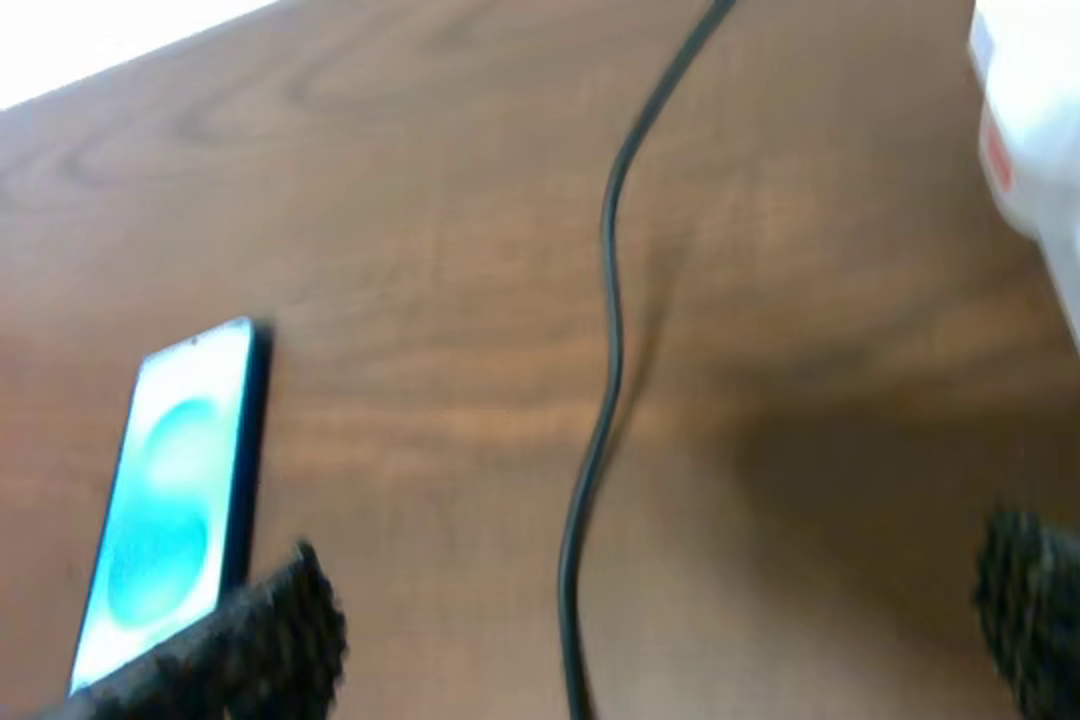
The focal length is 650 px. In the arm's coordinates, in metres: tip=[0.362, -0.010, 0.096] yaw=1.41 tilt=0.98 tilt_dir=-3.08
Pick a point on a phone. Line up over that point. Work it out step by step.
Phone: at (171, 567)
Where the gripper would land: (748, 656)
Gap right in the image: about -0.225 m
Gap up in the image: about 0.034 m
Image right, in the arm's axes = (cos(yaw), sin(yaw)) = (cos(1.41), sin(1.41)) = (0.160, 0.987)
Image up, in the arm's axes = (-sin(yaw), cos(yaw)) = (-0.987, 0.160)
Move = gap right * image right + gap up * image up = -0.225 * (0.160, 0.987) + 0.034 * (-0.987, 0.160) = (-0.070, -0.217) m
Target = tip + move = (0.362, -0.010) + (-0.070, -0.217) = (0.292, -0.227) m
Length of the move = sqrt((-0.070)^2 + (-0.217)^2) = 0.228 m
Lined up before the move (within 0.02 m)? 0.228 >= 0.02, so no
